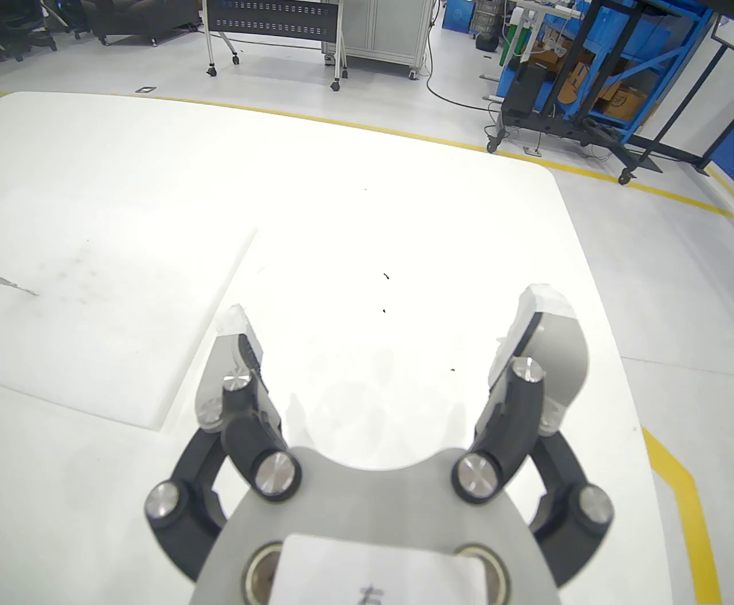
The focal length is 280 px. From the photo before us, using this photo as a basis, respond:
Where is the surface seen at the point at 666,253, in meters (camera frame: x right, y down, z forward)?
(1.692, -0.193, 1.445)

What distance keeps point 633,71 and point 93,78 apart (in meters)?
4.478

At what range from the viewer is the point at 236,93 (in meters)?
2.093

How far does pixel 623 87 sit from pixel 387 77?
6.667ft

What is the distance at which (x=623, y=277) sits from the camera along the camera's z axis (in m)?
1.271

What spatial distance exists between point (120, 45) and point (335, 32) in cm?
292.7

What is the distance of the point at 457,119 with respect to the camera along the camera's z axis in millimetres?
2191

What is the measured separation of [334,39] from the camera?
2.058m

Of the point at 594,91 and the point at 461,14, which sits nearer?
the point at 594,91

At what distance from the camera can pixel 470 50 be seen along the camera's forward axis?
12.738ft

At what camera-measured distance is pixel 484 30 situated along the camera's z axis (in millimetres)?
4209

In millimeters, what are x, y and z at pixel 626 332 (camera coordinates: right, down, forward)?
(1059, 186, 1069)

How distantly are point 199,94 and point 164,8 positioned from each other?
1.987 meters

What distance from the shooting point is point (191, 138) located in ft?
1.343

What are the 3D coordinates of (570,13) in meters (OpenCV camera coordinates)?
(1.485, -2.034, 1.802)

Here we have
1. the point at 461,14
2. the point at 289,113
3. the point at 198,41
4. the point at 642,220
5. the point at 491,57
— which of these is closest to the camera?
the point at 642,220

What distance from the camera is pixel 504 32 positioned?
4061mm

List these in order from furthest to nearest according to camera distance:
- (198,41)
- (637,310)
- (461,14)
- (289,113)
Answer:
1. (461,14)
2. (198,41)
3. (289,113)
4. (637,310)

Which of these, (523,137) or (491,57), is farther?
(491,57)

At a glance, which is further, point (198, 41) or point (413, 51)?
point (198, 41)

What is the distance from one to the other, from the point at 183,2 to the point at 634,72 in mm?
4704

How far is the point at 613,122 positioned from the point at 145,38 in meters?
5.217

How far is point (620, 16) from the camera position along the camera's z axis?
1548 mm
